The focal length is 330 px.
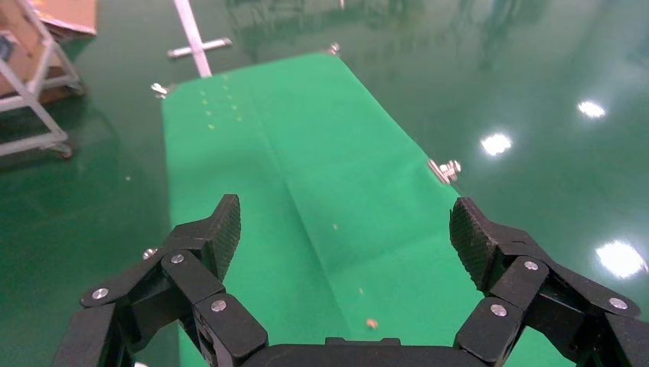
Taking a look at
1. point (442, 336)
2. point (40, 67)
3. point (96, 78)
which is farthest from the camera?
point (96, 78)

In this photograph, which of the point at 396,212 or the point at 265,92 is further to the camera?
the point at 265,92

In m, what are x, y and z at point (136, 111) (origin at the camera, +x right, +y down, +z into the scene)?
(-1.154, -0.462, 2.012)

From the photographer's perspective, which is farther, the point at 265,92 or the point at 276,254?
the point at 265,92

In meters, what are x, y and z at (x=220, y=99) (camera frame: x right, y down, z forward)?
(-0.318, -0.264, 0.994)

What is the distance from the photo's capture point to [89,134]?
6.225 ft

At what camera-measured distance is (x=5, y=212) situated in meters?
1.556

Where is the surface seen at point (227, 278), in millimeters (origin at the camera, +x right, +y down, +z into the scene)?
(-179, 166, 602)

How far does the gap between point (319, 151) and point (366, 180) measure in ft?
0.485

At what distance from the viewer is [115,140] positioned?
1842 millimetres

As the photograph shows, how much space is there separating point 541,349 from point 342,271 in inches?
12.46

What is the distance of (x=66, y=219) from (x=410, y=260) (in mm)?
1595

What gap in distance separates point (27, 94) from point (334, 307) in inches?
68.94

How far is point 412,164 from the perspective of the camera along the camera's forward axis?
752mm

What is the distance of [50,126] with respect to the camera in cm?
160.2

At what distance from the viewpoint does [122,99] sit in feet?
6.929

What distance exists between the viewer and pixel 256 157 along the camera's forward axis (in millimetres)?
807

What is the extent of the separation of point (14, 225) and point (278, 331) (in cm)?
164.3

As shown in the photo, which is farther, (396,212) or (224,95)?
(224,95)

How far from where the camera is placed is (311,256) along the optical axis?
2.024 ft

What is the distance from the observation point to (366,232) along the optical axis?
636 mm

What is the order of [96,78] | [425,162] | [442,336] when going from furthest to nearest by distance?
[96,78] → [425,162] → [442,336]

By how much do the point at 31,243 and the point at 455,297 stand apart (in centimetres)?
172.1
